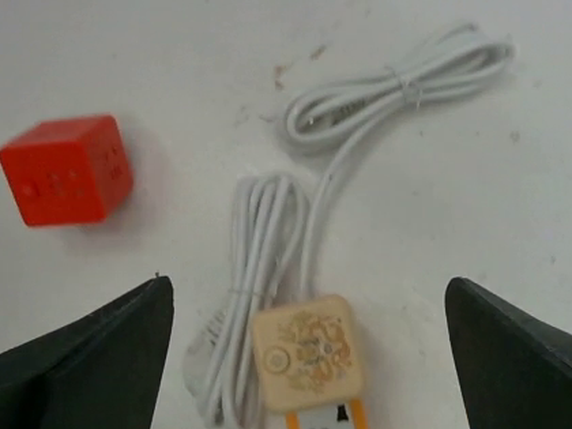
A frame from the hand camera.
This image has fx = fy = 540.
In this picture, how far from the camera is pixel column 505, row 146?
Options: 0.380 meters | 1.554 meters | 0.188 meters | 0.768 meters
0.380 meters
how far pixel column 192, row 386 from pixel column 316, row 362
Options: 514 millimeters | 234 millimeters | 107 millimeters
107 millimeters
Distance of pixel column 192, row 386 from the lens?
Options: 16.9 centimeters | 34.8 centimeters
34.8 centimeters
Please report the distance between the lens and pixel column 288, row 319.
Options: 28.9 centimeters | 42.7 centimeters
28.9 centimeters
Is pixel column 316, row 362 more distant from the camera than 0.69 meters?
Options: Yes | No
No
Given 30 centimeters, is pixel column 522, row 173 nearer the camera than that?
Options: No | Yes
No
